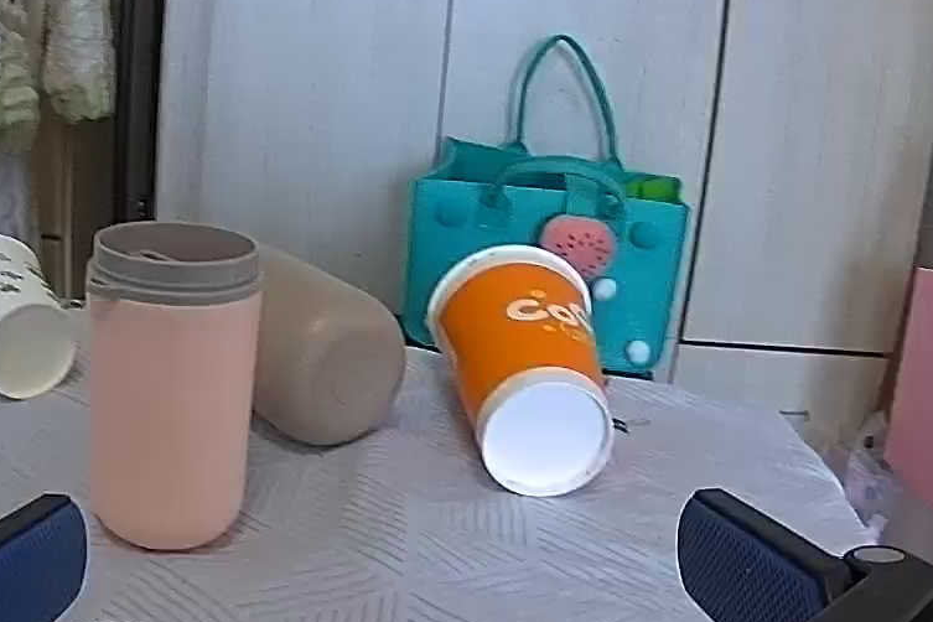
Q: From this view, does the orange cup at (x=524, y=366) appear wider than 10 cm?
1: Yes
2: No
A: 2
Q: Against the tan cup at (x=326, y=353), is the pink cup at (x=174, y=384) positioned right or left in this shot?
1: right
2: left
A: 2
Q: To get the pink cup at (x=174, y=384) over to the orange cup at (x=524, y=366), would it have to go right or left in the image?
1: right
2: left
A: 1
